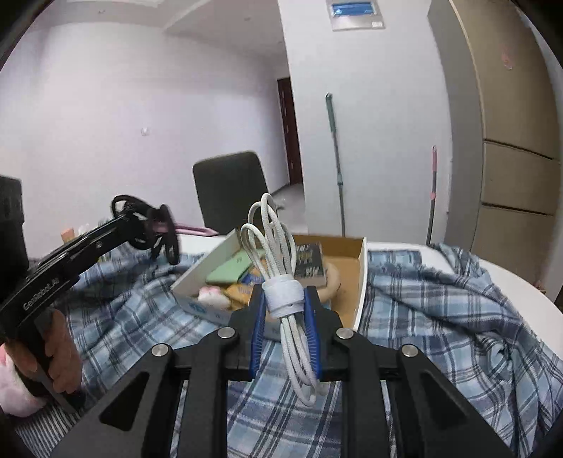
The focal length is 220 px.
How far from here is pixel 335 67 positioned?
1.015 m

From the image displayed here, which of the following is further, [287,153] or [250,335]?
[287,153]

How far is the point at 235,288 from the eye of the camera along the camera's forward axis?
294mm

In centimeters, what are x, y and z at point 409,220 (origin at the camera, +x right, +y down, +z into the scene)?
(80.6, -6.0, 120.1)

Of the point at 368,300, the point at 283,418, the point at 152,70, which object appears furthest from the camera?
the point at 152,70

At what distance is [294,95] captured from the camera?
1.191 meters

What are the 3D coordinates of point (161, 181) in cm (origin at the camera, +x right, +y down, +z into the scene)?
(-110.4, -43.9, 175.7)

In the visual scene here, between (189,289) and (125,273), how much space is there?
13.8 cm

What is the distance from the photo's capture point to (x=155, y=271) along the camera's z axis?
0.328 m

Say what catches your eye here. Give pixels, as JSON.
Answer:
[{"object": "cardboard box", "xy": [360, 282]}, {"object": "coiled white cable", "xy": [279, 247]}, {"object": "counter", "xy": [524, 293]}]

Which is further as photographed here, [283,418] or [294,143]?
[294,143]

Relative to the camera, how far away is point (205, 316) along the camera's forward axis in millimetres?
256

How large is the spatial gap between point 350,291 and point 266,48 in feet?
12.028

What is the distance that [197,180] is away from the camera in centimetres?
102.8

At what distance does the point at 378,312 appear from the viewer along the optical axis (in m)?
0.239

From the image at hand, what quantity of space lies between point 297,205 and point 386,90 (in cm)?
230.5

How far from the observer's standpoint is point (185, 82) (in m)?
1.786

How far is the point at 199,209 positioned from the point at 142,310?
2131 mm
